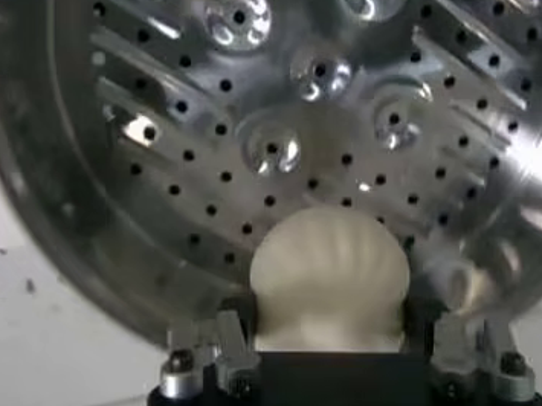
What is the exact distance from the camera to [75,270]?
242mm

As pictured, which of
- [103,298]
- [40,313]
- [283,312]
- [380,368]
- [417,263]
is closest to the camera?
[380,368]

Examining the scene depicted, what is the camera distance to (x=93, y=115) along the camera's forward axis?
11.17 inches

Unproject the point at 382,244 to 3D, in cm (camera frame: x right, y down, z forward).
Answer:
(5.1, 1.9, 22.9)

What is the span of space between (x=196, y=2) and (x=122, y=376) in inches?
15.86

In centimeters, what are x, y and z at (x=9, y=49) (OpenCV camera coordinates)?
(-11.3, -6.7, 22.6)

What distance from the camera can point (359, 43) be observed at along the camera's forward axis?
0.875 ft

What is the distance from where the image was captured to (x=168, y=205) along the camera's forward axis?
1.001 feet

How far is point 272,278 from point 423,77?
14.0 cm

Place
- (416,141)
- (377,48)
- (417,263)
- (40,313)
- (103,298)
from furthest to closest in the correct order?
1. (40,313)
2. (417,263)
3. (416,141)
4. (377,48)
5. (103,298)

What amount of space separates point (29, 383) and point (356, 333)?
1.428 feet

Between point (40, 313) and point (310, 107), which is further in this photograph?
point (40, 313)

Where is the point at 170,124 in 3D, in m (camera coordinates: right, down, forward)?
(-0.056, -0.044, 0.286)

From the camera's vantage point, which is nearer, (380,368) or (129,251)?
(380,368)

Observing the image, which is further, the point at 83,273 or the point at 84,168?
the point at 84,168

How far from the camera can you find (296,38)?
26.7 centimetres

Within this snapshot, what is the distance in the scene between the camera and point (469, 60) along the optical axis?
269 mm

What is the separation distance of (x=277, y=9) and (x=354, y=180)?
0.346 ft

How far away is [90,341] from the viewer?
0.512 meters

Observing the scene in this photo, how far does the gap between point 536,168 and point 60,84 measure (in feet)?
0.871

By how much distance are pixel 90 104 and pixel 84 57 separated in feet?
0.082

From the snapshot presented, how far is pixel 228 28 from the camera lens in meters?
0.265

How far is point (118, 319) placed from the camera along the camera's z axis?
0.819ft
